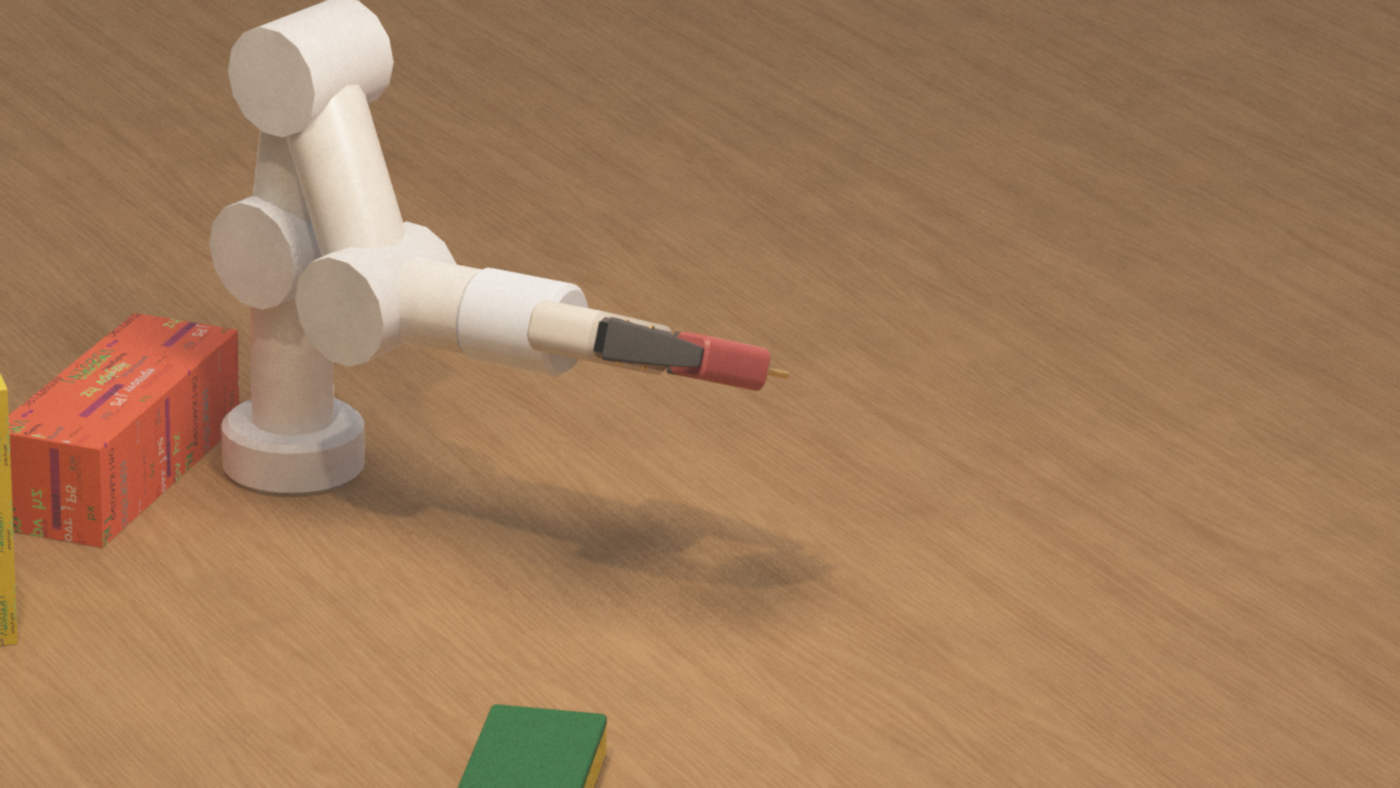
sensor-to-charger at (729, 363) distance	2.6 metres
sensor-to-spot at (370, 662) distance	2.6 metres
sensor-to-box at (120, 427) distance	2.8 metres
